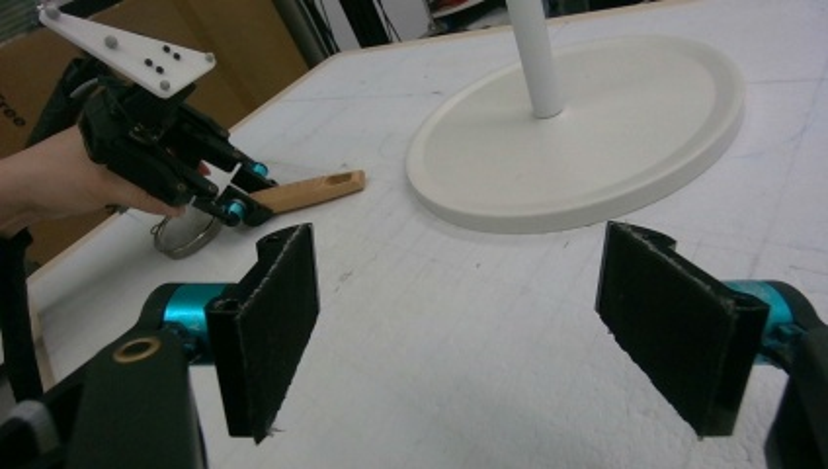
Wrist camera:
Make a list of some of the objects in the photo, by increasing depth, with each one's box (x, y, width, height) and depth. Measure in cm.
1. white round stand: [406, 37, 338, 196], 23.7 cm
2. cardboard box: [0, 0, 307, 264], 194.2 cm

